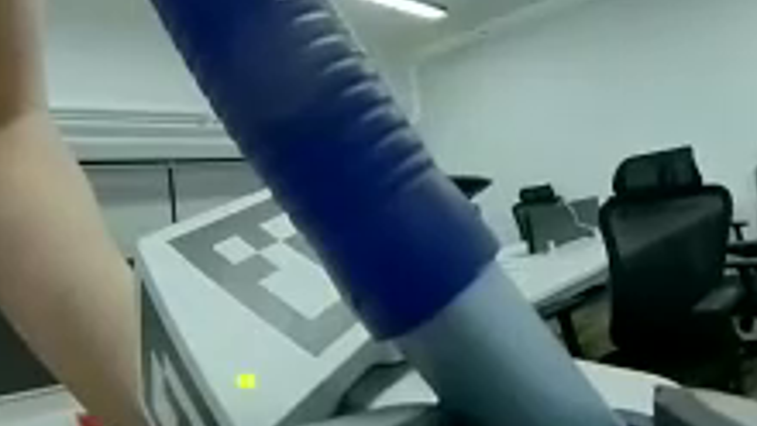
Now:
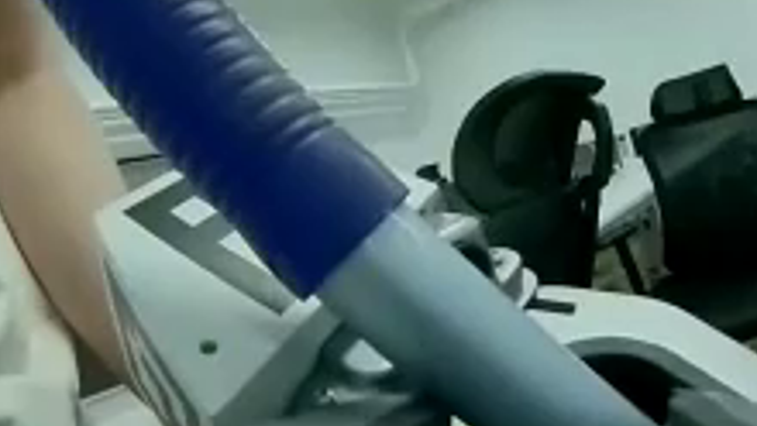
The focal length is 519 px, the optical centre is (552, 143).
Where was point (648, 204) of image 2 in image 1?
[596, 280]
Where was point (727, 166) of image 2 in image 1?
[687, 248]
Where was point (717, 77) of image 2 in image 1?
[681, 158]
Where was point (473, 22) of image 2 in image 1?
[481, 67]
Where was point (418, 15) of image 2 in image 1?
[428, 55]
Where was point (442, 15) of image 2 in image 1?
[452, 58]
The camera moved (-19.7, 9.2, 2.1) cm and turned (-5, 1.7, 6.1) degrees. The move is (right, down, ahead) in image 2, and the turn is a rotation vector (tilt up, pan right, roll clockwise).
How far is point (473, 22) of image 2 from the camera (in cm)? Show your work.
In image 1: (481, 67)
Lens distortion: small
With the camera's turn undone = (481, 67) rotated by (5, -1.7, -6.1) degrees = (454, 29)
Parallax in x = 454 - 473 = -19 px
Pixels from centre = 454 - 552 = -98 px
Depth = (focal length * move right - pixels from centre * move ahead) / parallax = (519 * (-19.7) - (-98) * 2.1) / (-19) = (-10224.3 - (-205.8)) / (-19) = -10018.5 / (-19) = 527.3 cm
